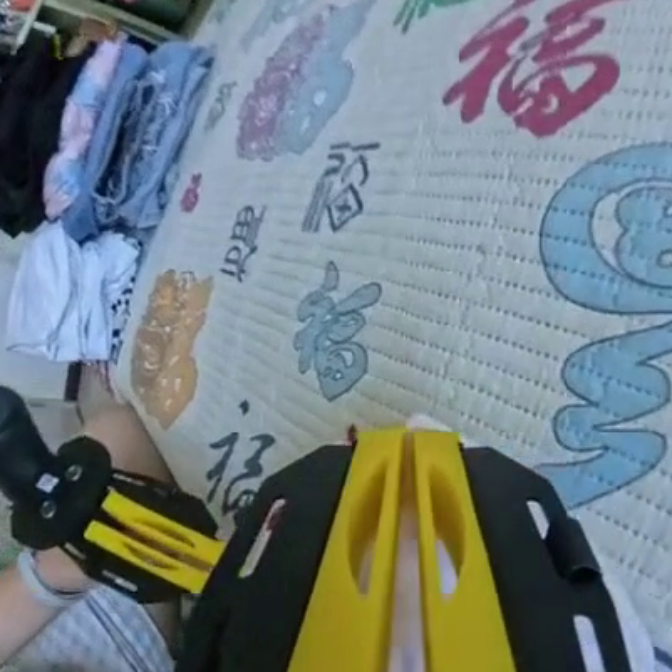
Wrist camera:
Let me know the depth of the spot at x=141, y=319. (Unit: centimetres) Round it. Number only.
56

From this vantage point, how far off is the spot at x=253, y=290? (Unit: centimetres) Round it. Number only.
37

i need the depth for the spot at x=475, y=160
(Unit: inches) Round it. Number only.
9

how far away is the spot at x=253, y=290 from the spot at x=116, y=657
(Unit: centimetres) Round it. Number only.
37

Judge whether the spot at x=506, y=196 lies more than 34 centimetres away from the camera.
no

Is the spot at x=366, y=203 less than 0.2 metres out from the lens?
no

